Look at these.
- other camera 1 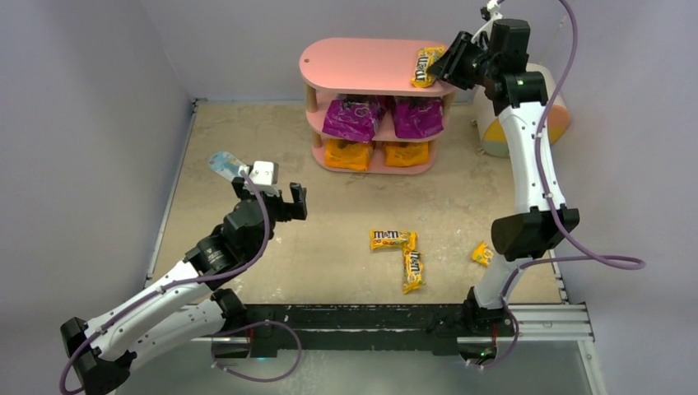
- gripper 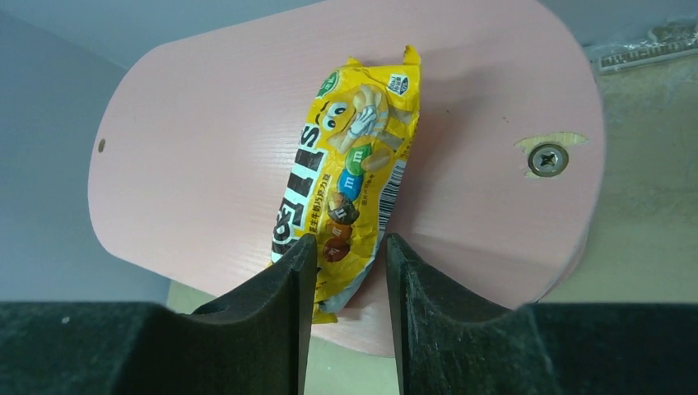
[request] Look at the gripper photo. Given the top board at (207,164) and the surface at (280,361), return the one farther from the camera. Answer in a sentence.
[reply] When the top board at (207,164) and the surface at (280,361) are compared by camera distance, the farther is the top board at (207,164).
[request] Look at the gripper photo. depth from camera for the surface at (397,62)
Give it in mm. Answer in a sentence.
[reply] The distance from the camera to the surface at (397,62) is 169 millimeters.
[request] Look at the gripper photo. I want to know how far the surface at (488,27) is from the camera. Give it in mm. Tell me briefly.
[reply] The depth of the surface at (488,27) is 148 millimeters.
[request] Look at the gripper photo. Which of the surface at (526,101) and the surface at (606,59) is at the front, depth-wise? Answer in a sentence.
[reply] Looking at the surface at (526,101) and the surface at (606,59), what sits nearer the lens is the surface at (526,101).
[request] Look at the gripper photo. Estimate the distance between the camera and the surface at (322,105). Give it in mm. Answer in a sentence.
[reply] By my estimate, the surface at (322,105) is 151 millimeters from the camera.
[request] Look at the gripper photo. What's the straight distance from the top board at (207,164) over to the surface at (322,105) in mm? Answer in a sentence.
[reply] Measured point to point, the top board at (207,164) and the surface at (322,105) are 117 millimeters apart.
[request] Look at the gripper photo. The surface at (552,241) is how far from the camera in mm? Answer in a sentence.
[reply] Measured from the camera, the surface at (552,241) is 122 millimeters away.
